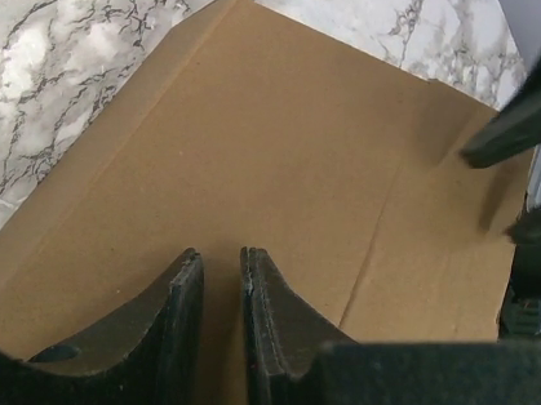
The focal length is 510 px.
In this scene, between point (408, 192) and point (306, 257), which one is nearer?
point (306, 257)

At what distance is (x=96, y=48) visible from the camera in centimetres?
22.2

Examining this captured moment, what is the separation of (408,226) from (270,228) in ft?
0.161

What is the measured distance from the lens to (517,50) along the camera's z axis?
616 mm

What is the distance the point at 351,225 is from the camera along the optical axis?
17.0 centimetres

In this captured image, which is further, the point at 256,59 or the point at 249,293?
the point at 256,59

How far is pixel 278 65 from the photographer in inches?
7.79

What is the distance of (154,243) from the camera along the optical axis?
0.152m

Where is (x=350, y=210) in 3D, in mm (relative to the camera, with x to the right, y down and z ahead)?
(27, 3, 173)

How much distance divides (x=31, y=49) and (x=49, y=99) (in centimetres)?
2.1

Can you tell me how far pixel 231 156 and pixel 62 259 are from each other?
6.4 cm

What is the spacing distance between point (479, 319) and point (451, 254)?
0.89 inches

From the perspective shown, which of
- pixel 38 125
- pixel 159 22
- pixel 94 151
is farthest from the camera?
pixel 159 22

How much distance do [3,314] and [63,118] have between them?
0.100 m

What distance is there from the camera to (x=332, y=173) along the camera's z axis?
0.586 ft

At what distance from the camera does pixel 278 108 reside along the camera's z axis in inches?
7.36

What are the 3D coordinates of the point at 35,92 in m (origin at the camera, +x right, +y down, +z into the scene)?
(-0.096, -0.045, 0.200)

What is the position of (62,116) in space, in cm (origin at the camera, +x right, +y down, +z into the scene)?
(-8.7, -3.6, 20.7)

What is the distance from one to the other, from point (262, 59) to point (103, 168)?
3.01 inches

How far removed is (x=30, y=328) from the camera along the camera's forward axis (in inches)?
5.27

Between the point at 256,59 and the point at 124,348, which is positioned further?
the point at 256,59

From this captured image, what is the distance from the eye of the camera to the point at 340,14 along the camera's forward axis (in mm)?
360

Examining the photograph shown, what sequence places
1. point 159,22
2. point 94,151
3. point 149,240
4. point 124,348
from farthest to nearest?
point 159,22 → point 94,151 → point 149,240 → point 124,348
